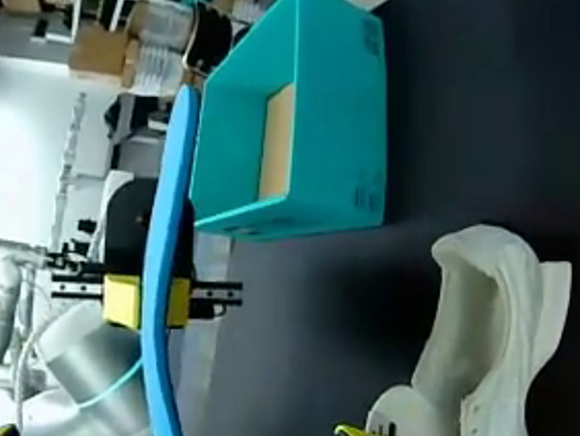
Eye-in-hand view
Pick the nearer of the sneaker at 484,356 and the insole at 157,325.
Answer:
the insole
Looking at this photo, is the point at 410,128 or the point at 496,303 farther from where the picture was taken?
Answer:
the point at 410,128
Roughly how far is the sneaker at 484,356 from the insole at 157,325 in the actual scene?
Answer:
around 28.8cm
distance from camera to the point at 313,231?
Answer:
around 61.9cm
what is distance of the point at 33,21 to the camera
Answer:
around 416.2cm
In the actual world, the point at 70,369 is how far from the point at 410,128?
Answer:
around 47.7cm
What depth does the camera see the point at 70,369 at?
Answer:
around 39.8cm
